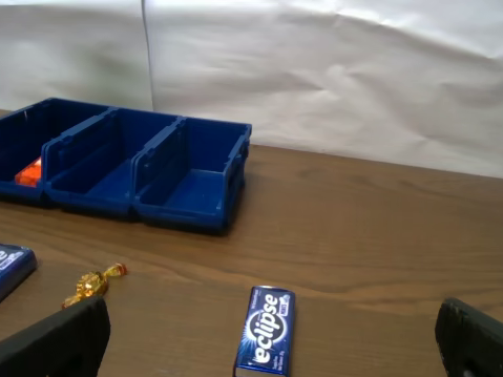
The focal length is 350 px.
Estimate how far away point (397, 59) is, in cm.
52.5
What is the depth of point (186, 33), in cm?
53.9
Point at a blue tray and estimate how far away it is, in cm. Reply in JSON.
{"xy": [150, 164], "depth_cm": 38.6}
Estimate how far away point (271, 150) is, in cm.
61.4
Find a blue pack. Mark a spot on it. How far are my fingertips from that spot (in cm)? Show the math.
Where the fingertips would meet: at (277, 297), depth ~ 9.9 cm
Blue pack: at (263, 356), depth ~ 24.0 cm
Ahead = object depth - fingertip depth = 24.0 - 9.9 = 14.1 cm
Right of the fingertips ~ -1.0 cm
Down from the fingertips ~ 8.5 cm
Straight-line distance = sqrt(ahead**2 + right**2 + down**2) = sqrt(14.1**2 + (-1.0)**2 + 8.5**2) = 16.5 cm
